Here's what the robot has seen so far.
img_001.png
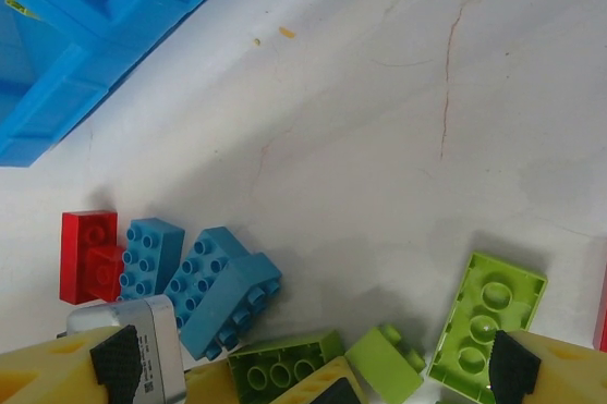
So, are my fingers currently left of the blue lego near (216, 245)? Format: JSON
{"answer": false}

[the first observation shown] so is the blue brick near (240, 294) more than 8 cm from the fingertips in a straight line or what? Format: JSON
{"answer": true}

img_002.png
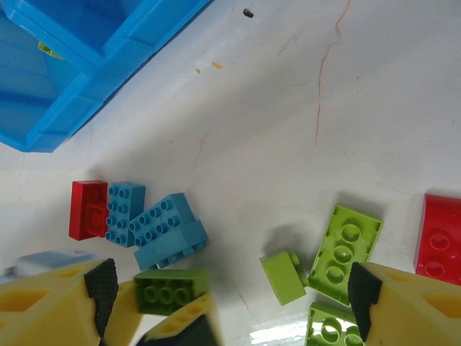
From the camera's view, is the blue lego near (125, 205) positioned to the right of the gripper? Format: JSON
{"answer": false}

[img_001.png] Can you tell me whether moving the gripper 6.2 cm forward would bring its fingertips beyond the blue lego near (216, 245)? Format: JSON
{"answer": false}

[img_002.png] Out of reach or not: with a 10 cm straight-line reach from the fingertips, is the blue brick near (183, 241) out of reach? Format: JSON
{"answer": true}

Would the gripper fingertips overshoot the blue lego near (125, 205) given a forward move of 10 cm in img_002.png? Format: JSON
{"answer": false}

